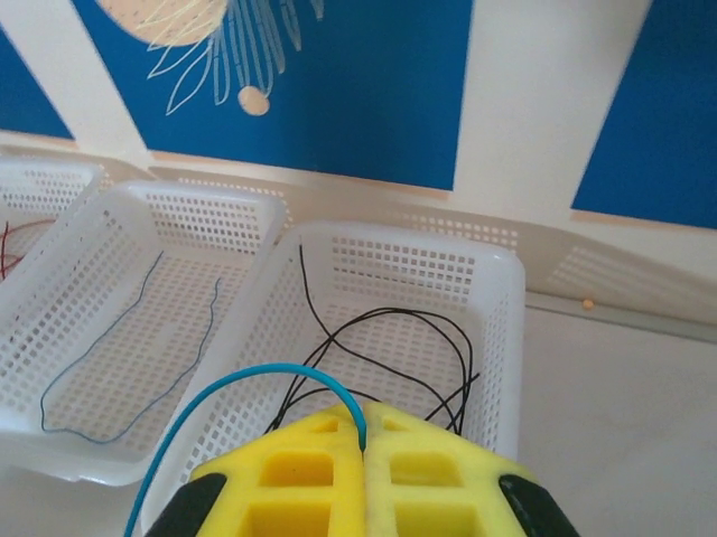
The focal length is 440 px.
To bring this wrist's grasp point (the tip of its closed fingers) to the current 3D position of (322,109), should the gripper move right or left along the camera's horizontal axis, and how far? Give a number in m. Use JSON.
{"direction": "left", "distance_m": 0.038}

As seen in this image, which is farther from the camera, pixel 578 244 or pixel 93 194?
pixel 93 194

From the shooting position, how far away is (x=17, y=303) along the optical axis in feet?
1.578

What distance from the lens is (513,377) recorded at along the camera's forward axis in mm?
371

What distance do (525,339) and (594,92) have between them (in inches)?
10.78

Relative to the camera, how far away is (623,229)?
463 millimetres

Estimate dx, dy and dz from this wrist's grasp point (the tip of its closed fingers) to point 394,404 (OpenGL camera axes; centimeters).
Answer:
(3.9, -11.0, -37.1)

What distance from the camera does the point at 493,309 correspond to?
18.67 inches

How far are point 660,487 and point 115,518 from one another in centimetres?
51.4

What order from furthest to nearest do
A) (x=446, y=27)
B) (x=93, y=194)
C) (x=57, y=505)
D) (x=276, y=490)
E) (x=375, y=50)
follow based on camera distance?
1. (x=93, y=194)
2. (x=57, y=505)
3. (x=375, y=50)
4. (x=446, y=27)
5. (x=276, y=490)

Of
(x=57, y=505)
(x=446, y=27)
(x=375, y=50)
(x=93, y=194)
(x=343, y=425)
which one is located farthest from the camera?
(x=93, y=194)

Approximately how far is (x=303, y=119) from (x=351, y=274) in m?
0.189

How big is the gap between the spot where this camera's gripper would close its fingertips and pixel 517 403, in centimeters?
30.2

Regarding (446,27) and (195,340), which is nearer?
(446,27)

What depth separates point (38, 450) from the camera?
14.38 inches

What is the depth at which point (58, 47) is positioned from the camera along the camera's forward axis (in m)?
0.510

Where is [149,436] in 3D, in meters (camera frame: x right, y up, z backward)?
(-0.219, -0.179, -0.463)

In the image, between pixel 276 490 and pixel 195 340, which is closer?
pixel 276 490

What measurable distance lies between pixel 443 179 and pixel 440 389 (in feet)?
0.752

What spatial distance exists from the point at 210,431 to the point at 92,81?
44.9cm

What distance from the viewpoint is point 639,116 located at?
14.65 inches

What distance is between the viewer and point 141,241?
0.622 m

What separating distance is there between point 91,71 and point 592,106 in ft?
1.809

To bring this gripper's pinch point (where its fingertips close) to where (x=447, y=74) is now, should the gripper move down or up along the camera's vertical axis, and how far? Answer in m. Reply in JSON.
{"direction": "up", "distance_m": 0.209}

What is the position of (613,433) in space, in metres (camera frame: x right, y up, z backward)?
(0.257, -0.165, -0.437)

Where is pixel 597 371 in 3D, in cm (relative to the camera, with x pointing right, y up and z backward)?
(26.5, -11.4, -48.0)

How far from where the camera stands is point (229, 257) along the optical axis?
0.615 meters
